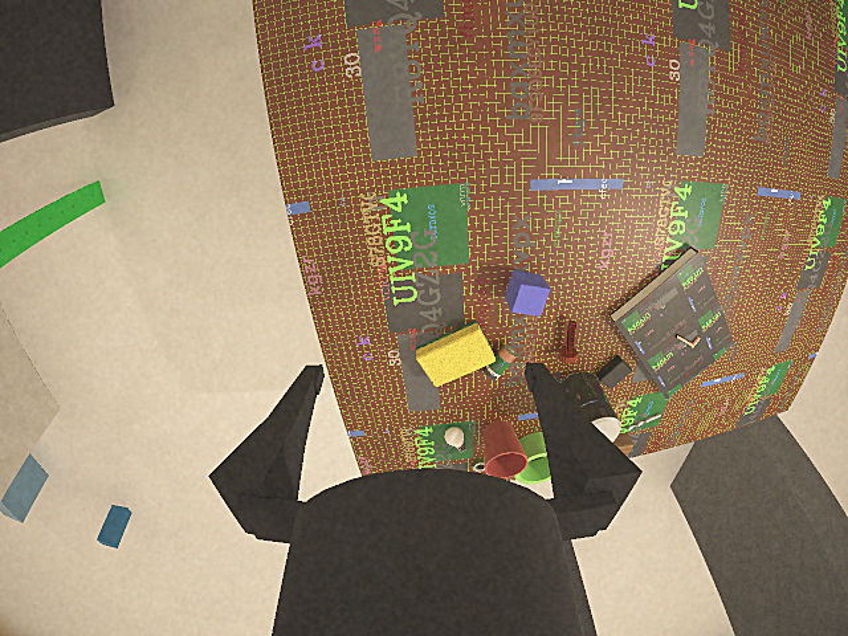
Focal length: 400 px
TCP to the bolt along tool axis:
11.7 in
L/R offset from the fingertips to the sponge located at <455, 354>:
1.7 in right
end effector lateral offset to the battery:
4.3 in right
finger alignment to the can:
9.7 in right and 10.4 in down
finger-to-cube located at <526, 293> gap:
12.4 in
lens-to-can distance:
21.0 in
